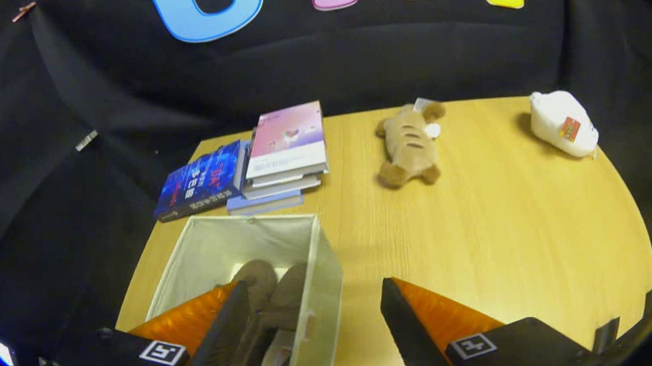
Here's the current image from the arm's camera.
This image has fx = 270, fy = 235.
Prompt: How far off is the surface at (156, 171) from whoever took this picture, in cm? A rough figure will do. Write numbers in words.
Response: ninety-one centimetres

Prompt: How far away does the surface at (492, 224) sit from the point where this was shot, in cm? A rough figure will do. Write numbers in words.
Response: forty centimetres

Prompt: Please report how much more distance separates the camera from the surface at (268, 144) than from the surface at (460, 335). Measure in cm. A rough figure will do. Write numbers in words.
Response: forty-seven centimetres

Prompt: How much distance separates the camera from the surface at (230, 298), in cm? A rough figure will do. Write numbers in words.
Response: twelve centimetres

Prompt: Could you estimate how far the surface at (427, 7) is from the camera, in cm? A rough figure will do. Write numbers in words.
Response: fifty-three centimetres

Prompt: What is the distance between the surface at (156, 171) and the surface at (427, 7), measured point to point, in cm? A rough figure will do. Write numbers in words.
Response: one hundred ten centimetres

